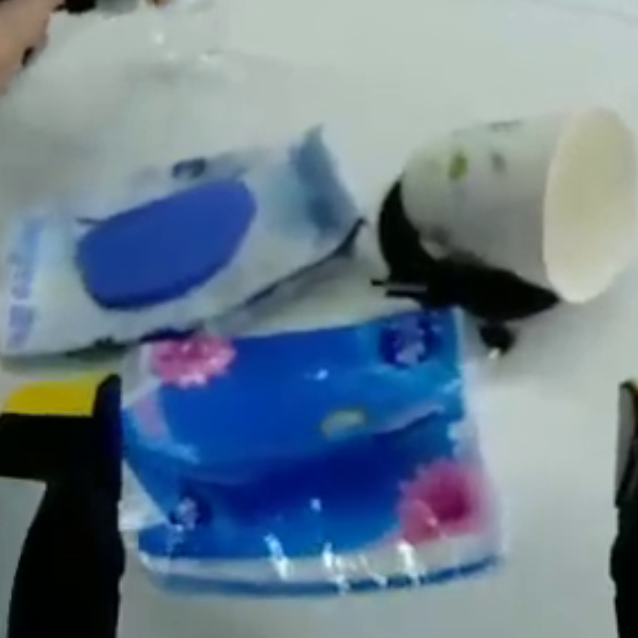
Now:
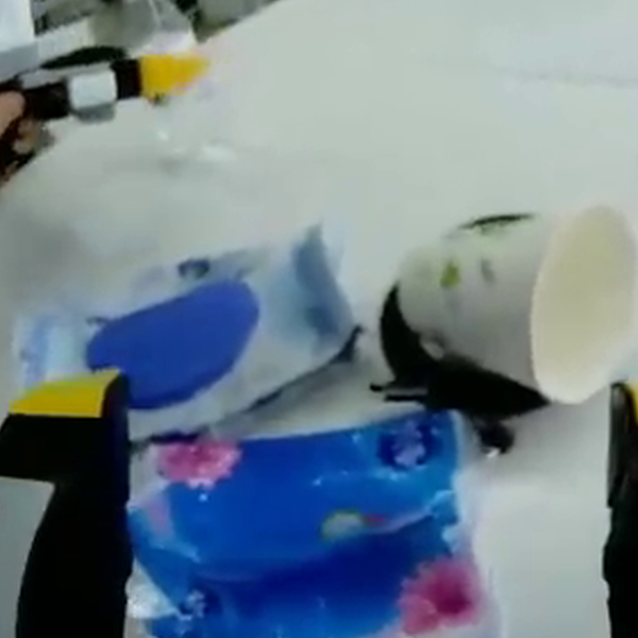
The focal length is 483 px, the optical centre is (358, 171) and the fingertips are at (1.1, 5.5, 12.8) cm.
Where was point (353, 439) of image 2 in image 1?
[352, 335]
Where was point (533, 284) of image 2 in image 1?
[545, 176]
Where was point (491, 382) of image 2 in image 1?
[494, 279]
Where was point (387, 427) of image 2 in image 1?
[388, 323]
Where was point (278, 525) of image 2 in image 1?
[275, 423]
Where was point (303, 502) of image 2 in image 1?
[301, 400]
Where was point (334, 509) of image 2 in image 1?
[334, 407]
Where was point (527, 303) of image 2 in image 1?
[540, 193]
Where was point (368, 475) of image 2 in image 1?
[369, 372]
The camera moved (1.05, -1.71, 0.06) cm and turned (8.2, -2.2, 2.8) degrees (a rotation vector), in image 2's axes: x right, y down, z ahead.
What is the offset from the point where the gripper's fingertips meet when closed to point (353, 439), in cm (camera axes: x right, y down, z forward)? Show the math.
Match in image 1: (352, 335)
Lens distortion: large, but it has little effect on this depth
Without the rotation = (352, 335) rotated by (-8.2, 2.2, -2.8) degrees = (381, 416)
Disparity in x = 381 - 353 = 28 px
Pixels from centre = 381 - 358 = 23 px
Depth = (focal length · move right - pixels from centre · move ahead) / disparity = (483 · 1.05 - 23 · 0.06) / 28 = (507.15 - 1.38) / 28 = 505.77 / 28 = 18.1 cm
Right of the camera ≈ -0.2 cm
Down from the camera ≈ 11.3 cm
Offset = (right, down, depth) - fingertips = (-0.2, 11.3, 18.1) - (1.1, 5.5, 12.8) = (-1.3, 5.8, 5.3) cm
Between the fingers? no
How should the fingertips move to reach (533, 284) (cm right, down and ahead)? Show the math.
Match in image 1: (545, 176)
Lens distortion: too large to triangulate
Depth ≈ 13.6 cm
Right of the camera ≈ 5.3 cm
Down from the camera ≈ 3.4 cm
Offset = (right, down, depth) - fingertips = (5.3, 3.4, 13.6) - (1.1, 5.5, 12.8) = (4.2, -2.1, 0.8) cm
Between the fingers? no
